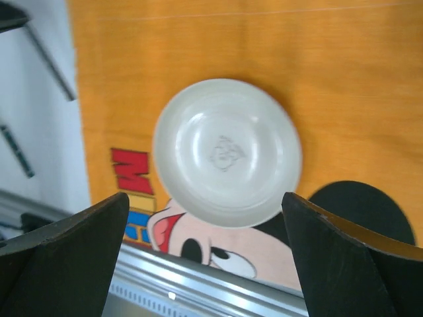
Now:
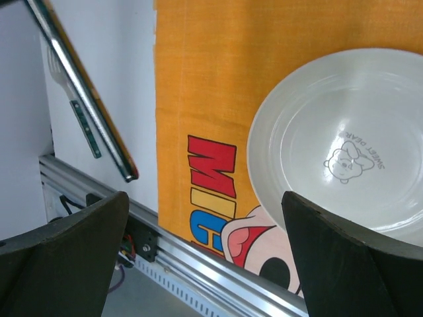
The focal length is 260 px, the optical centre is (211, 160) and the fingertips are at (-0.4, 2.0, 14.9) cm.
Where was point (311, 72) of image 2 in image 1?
[188, 95]
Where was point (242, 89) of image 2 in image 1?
[148, 109]
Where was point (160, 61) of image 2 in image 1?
[82, 88]
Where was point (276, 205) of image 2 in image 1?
[185, 197]
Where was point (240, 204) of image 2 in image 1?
[157, 199]
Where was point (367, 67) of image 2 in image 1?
[221, 90]
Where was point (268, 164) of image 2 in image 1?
[172, 164]
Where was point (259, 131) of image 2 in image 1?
[162, 140]
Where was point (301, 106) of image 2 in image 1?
[187, 119]
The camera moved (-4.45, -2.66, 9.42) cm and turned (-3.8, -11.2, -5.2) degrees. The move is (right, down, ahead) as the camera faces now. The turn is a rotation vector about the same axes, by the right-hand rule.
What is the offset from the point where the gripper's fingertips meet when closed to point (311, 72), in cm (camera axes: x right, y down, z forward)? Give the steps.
In image 1: (188, 95)
Lens distortion: small
Corrected for the turn = (188, 95) rotated by (3.8, 11.2, 5.2) degrees = (246, 76)
Parallax in x = 246 - 311 = -65 px
Pixels from centre = 246 - 211 = 35 px
Depth = (focal length · move right - pixels from centre · move ahead) / parallax = (260 · (-4.45) - 35 · 9.42) / (-65) = (-1157 - 329.7) / (-65) = -1486.7 / (-65) = 22.9 cm
Right of the camera = (x - centre x) · depth / focal length = (311 - 211) · 22.9 / 260 = 8.8 cm
Down from the camera = (y - centre y) · depth / focal length = (72 - 160) · 22.9 / 260 = -7.8 cm
Offset = (right, down, depth) - fingertips = (8.8, -7.8, 22.9) - (-0.4, 2.0, 14.9) = (9.2, -9.8, 8.0) cm
Is that point where the fingertips would close? no
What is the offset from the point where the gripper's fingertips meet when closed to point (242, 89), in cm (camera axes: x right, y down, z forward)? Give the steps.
In image 1: (148, 109)
Lens distortion: small
Corrected for the turn = (148, 109) rotated by (3.8, 11.2, 5.2) degrees = (205, 89)
Parallax in x = 205 - 242 = -37 px
Pixels from centre = 205 - 211 = -6 px
Depth = (focal length · move right - pixels from centre · move ahead) / parallax = (260 · (-4.45) - (-6) · 9.42) / (-37) = (-1157 - (-56.52)) / (-37) = -1100.48 / (-37) = 29.7 cm
Right of the camera = (x - centre x) · depth / focal length = (242 - 211) · 29.7 / 260 = 3.5 cm
Down from the camera = (y - centre y) · depth / focal length = (89 - 160) · 29.7 / 260 = -8.1 cm
Offset = (right, down, depth) - fingertips = (3.5, -8.1, 29.7) - (-0.4, 2.0, 14.9) = (3.9, -10.1, 14.8) cm
Is that point where the fingertips would close? no
